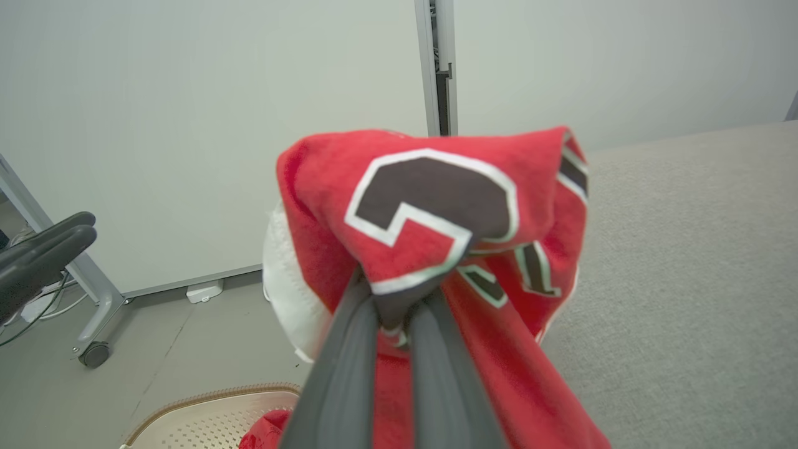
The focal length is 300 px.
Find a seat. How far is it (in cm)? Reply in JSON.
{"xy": [686, 281], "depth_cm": 24.4}
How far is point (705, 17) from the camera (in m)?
0.643
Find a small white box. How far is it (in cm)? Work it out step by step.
Pixel: (205, 291)
Opposite edges: (186, 296), (222, 287)
Size in the image = sqrt((222 - 186)^2 + (296 - 287)^2) = 37 px
Actual size: about 10.0 cm
Depth = focal length * actual size / size in the image = 300 * 10.0 / 37 = 81.1 cm
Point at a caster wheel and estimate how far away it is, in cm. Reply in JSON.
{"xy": [94, 355], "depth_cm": 71.3}
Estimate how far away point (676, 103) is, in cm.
75.4
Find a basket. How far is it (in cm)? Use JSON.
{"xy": [212, 418], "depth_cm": 46.8}
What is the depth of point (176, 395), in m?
0.625
